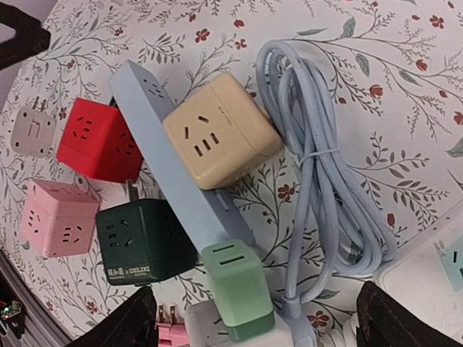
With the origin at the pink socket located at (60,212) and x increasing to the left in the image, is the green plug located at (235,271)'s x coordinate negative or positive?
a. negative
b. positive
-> a
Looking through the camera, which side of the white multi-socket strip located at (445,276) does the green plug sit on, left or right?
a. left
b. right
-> a
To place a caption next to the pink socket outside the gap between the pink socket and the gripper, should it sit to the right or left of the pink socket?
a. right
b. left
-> b
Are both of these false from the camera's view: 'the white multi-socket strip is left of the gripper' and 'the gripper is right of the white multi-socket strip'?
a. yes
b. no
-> a
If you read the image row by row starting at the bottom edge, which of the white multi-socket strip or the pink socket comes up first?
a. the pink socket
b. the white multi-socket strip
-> b
